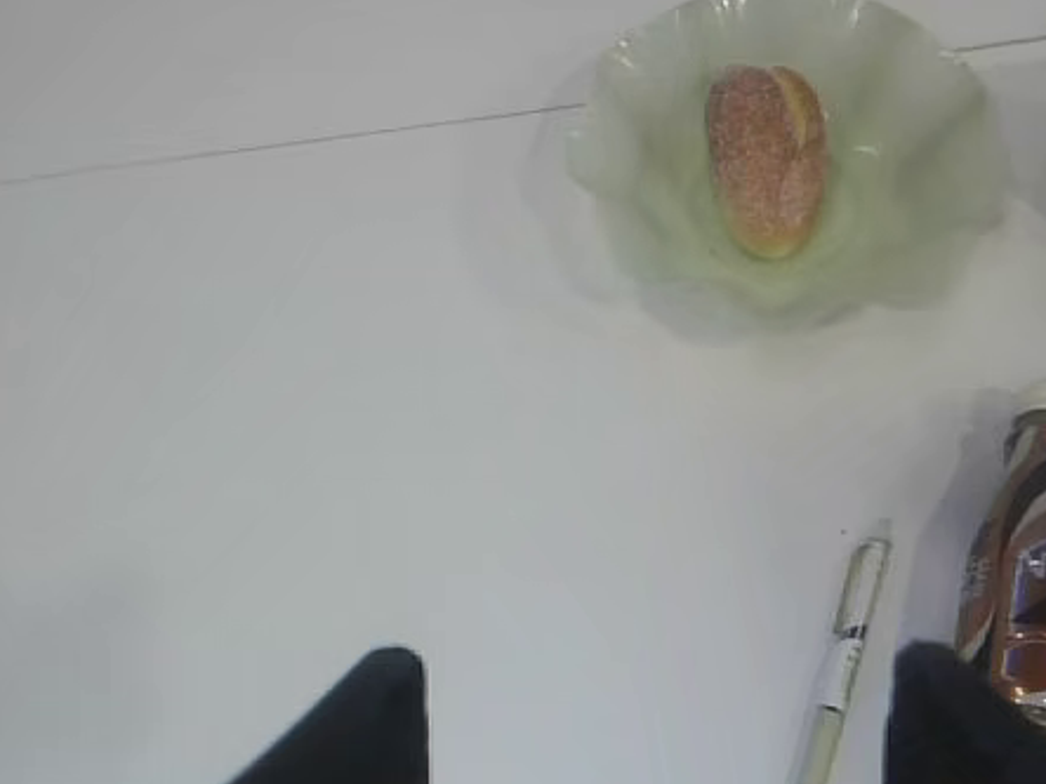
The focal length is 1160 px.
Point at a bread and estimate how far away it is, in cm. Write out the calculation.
Location: (766, 137)
Edge pixels: (766, 69), (766, 257)
Apparent span = 257 - 69 = 188 px
Physical span ≈ 9.6 cm
Distance = focal length × physical span / apparent span = 1160 × 9.6 / 188 = 59.2 cm
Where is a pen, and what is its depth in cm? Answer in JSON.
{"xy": [872, 556], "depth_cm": 53.7}
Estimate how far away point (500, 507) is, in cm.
56.3
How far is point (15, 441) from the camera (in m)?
0.59
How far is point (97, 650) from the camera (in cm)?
53.9
